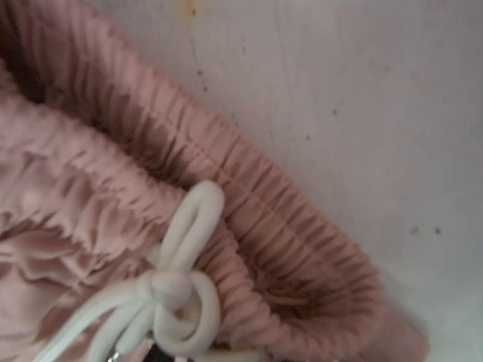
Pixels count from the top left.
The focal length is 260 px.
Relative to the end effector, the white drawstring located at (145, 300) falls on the left.
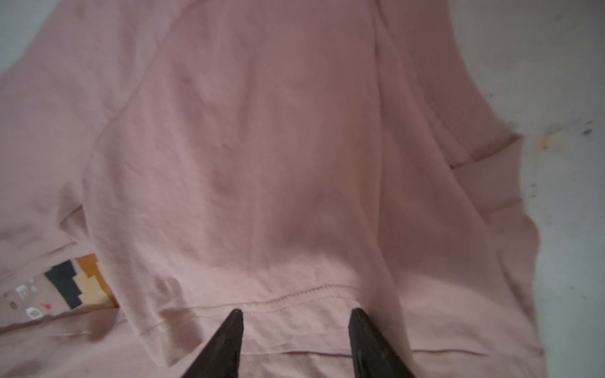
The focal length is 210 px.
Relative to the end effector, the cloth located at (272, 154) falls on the left.
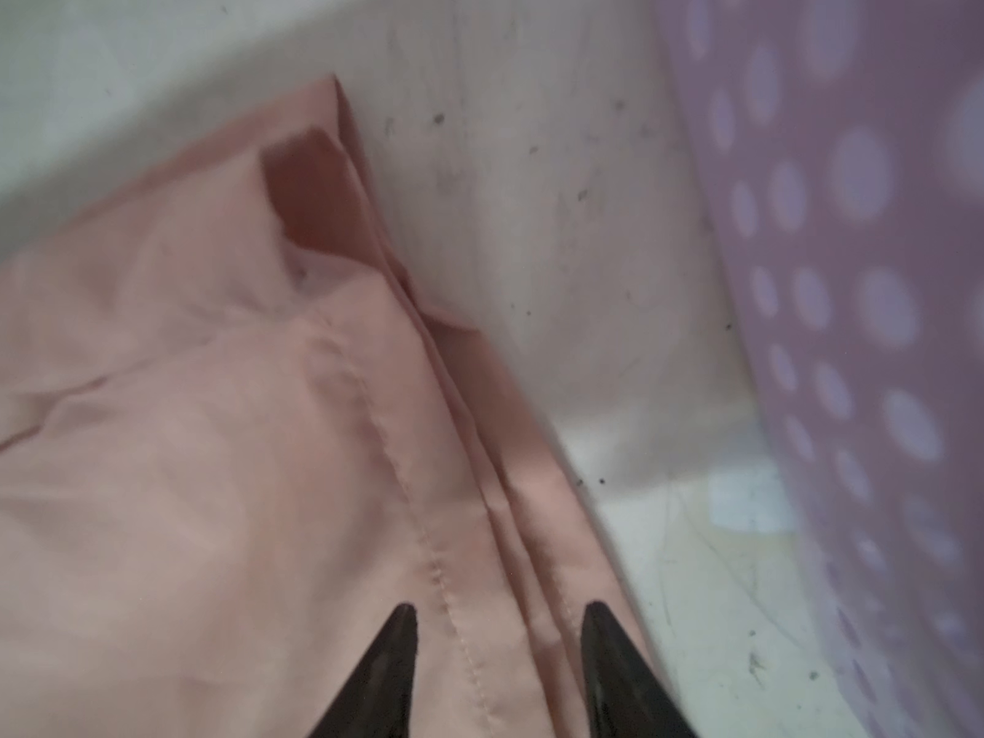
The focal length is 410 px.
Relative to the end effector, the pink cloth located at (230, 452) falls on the left.
